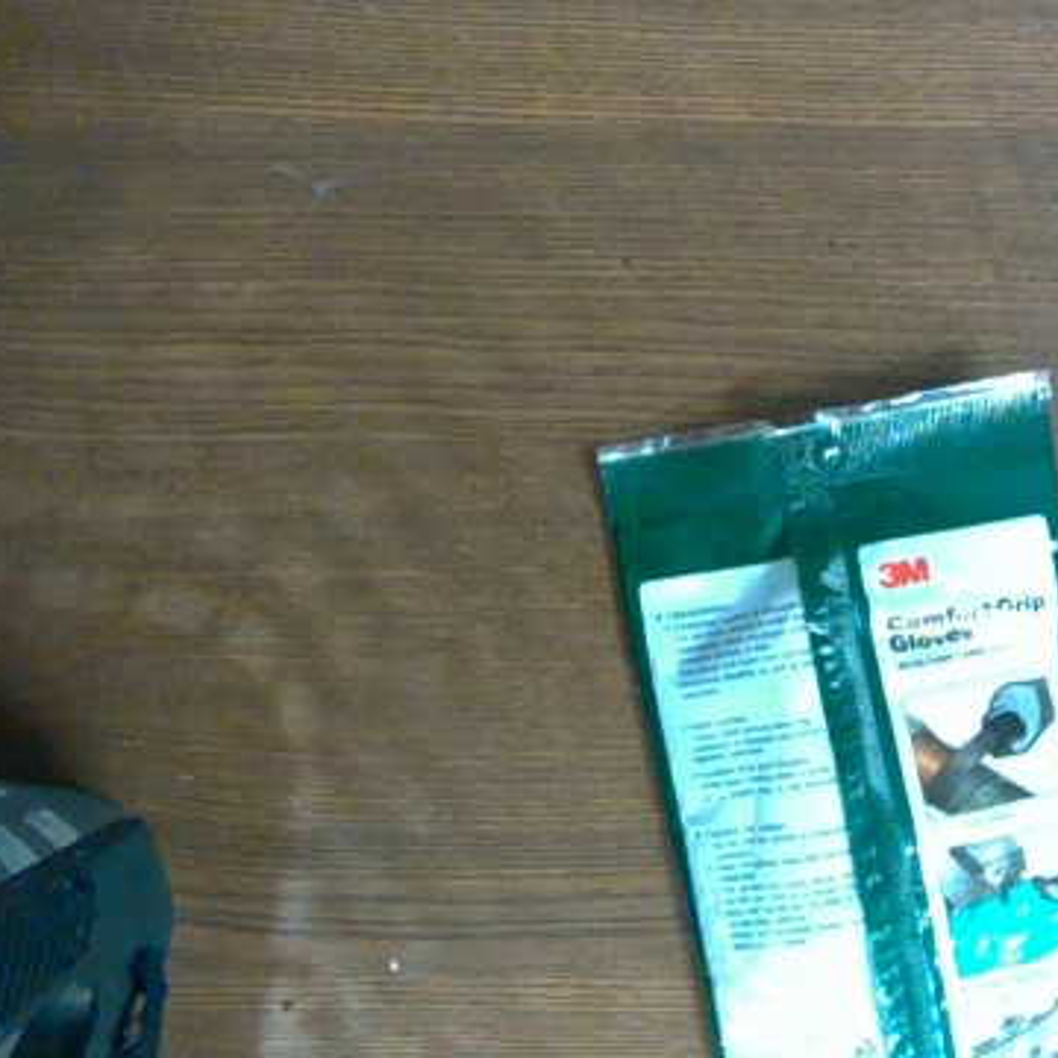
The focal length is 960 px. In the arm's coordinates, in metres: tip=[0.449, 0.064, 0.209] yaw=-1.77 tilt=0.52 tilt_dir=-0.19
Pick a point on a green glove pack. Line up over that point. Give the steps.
Green glove pack: pixel (847, 577)
Spot straight below the gripper: (643, 679)
Gap right in the picture: about 0.064 m
Gap up in the picture: about 0.033 m
Picture right, in the arm's axes = (cos(yaw), sin(yaw)) = (cos(-1.77), sin(-1.77)) = (-0.198, -0.980)
Picture up, in the arm's axes = (-sin(yaw), cos(yaw)) = (0.980, -0.198)
Move = gap right * picture right + gap up * picture up = 0.064 * (-0.198, -0.980) + 0.033 * (0.980, -0.198) = (0.020, -0.069) m
New position = tip + move = (0.449, 0.064) + (0.020, -0.069) = (0.469, -0.005) m
Length of the move = sqrt(0.020^2 + (-0.069)^2) = 0.072 m
Lined up before the move (within 0.02 m)? 0.072 >= 0.02, so no
